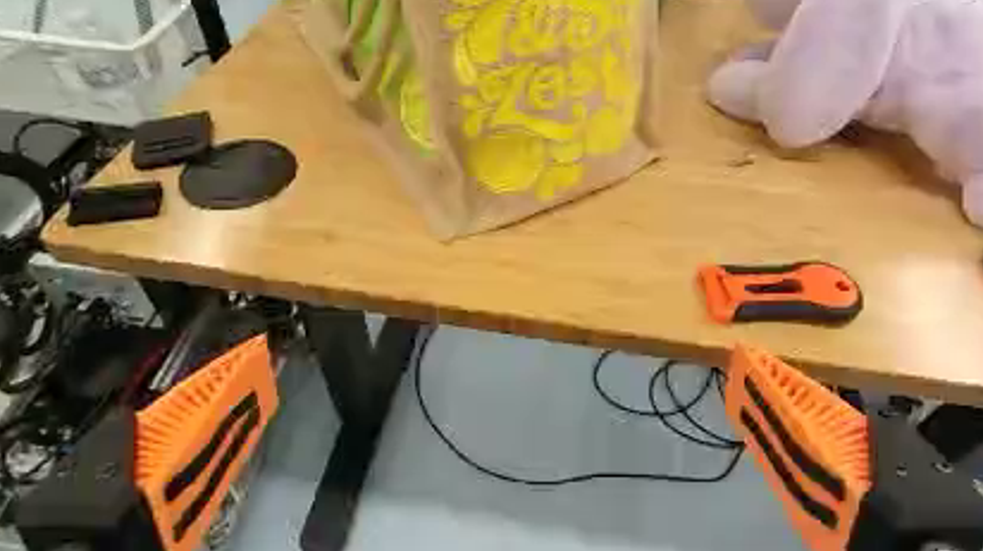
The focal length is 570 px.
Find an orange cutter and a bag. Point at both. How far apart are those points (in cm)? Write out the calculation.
Orange cutter: at (798, 292), depth ≈ 39.6 cm
Bag: at (480, 13), depth ≈ 34.4 cm
Gap in the image plane ≈ 28.0 cm
Depth gap = 39.6 - 34.4 = 5.2 cm
Total distance = sqrt(gap in the image plane^2 + depth gap^2) = sqrt(28.0^2 + 5.2^2) = 28.5 cm
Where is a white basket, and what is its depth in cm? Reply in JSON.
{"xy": [113, 48], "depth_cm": 58.4}
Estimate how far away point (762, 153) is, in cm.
53.2
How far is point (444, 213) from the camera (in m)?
0.438
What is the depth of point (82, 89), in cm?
64.1
